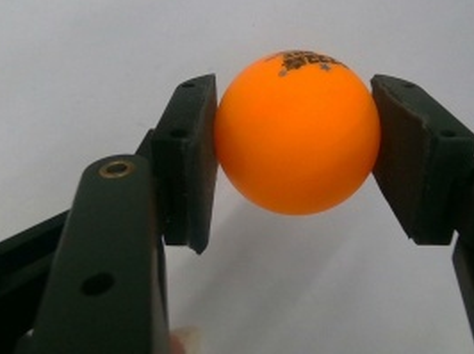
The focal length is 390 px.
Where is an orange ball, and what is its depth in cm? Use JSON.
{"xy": [296, 123], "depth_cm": 8.5}
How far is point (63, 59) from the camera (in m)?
0.173
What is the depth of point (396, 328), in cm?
14.7
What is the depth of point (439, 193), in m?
0.083
